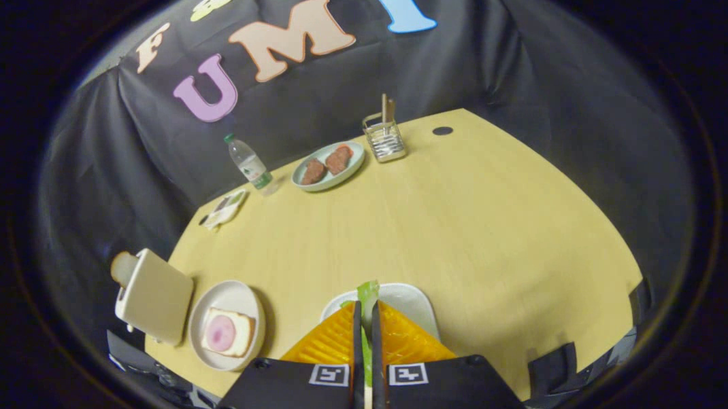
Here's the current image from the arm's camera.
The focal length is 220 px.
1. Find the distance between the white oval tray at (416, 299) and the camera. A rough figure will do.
Approximately 24 cm.
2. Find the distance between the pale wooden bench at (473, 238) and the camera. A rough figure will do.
Approximately 29 cm.
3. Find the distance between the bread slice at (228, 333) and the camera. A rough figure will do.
Approximately 26 cm.
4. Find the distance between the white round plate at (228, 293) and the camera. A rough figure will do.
Approximately 34 cm.
